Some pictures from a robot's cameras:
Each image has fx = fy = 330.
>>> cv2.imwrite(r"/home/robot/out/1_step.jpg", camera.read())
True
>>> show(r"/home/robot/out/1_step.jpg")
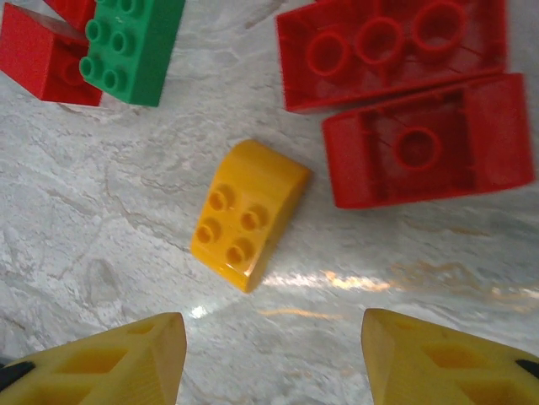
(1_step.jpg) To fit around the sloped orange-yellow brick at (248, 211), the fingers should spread 4 centimetres.
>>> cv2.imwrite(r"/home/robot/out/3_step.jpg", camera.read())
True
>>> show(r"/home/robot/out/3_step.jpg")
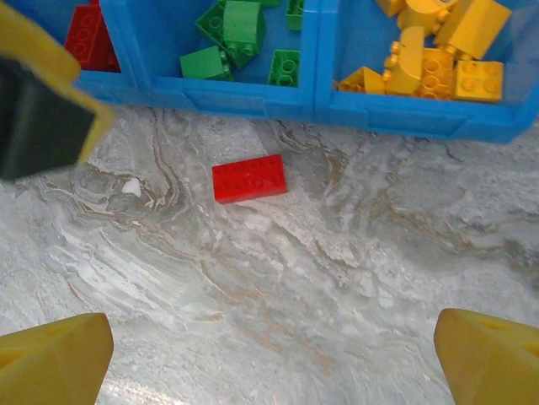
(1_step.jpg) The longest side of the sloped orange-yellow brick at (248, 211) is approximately 6 centimetres.
